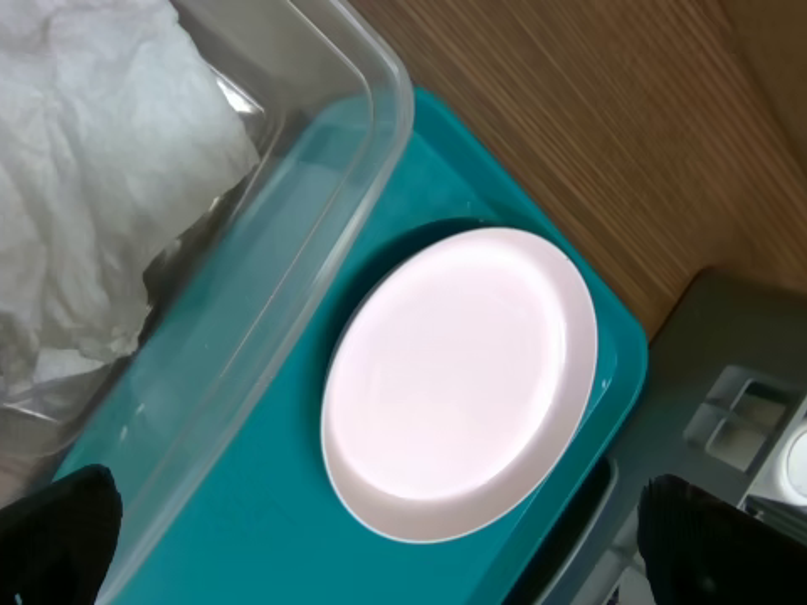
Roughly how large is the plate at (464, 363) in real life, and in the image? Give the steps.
Physical size ≈ 18.8 cm
Edge pixels: (365, 525), (552, 244)
Size in the image = √((552 − 365)² + (525 − 244)²) = 338 px
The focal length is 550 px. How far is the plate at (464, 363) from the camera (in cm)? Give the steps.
Distance = focal length × physical size / size in the image = 550 × 18.8 / 338 = 30.6 cm
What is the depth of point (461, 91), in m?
0.283
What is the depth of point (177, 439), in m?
0.244
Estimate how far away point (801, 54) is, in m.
0.353
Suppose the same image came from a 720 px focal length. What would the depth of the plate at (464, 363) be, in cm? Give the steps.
Distance = focal length × physical size / size in the image = 720 × 18.8 / 338 = 40.0 cm
